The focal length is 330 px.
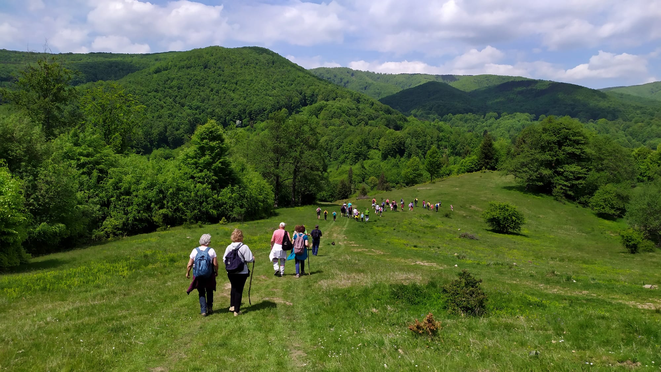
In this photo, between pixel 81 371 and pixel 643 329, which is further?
pixel 643 329

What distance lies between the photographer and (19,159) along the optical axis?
91.7 ft

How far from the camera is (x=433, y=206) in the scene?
62.6 meters

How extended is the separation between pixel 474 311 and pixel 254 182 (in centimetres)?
4254

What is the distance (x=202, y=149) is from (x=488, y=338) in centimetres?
4479

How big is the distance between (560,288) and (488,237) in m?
29.0

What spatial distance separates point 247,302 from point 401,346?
603cm

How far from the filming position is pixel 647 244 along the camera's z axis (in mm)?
41812

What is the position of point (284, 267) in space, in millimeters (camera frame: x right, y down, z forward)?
(-2266, 3997, 16375)

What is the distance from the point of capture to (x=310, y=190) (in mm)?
64938

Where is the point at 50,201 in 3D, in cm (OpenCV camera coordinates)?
(-2287, 127, 2720)

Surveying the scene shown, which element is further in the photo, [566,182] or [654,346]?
[566,182]

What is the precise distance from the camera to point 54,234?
2731 centimetres

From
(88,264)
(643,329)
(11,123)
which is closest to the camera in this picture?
(643,329)

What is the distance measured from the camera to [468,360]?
685 centimetres

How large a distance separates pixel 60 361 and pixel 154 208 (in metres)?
36.6

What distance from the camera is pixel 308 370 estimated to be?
6.70 meters

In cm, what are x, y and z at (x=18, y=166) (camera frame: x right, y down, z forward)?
(-2599, -160, 2773)

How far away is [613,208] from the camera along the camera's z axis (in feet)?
216

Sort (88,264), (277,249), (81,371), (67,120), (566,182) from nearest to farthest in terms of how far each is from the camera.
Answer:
(81,371) < (277,249) < (88,264) < (67,120) < (566,182)

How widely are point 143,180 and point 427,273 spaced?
3652 centimetres

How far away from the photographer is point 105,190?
126 feet

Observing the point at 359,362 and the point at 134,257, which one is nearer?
the point at 359,362
